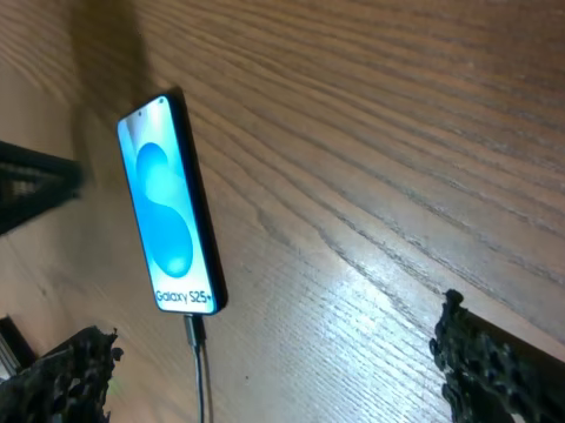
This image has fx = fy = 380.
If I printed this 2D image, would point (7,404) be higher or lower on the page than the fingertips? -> lower
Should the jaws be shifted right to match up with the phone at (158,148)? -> no
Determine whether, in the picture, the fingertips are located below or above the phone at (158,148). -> below
